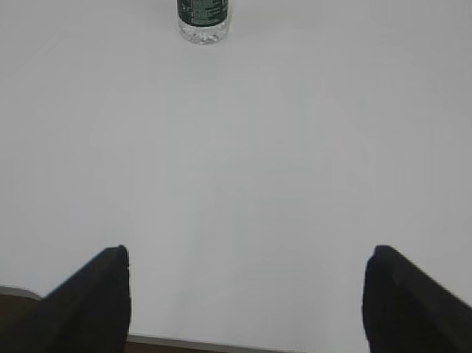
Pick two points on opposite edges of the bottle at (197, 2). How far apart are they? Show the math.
True size ≈ 5.9 cm
Opposite edges: (176, 3), (229, 2)
Apparent size = √((229 - 176)² + (3 - 2)²) = 53 px
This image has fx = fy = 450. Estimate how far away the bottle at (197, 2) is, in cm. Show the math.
Distance = focal length · true size / apparent size = 450 · 5.9 / 53 = 50.1 cm
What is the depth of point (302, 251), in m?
0.377
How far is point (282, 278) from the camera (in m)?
0.361
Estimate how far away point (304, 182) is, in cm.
42.3
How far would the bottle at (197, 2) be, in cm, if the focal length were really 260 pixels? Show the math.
Distance = focal length · true size / apparent size = 260 · 5.9 / 53 = 28.9 cm
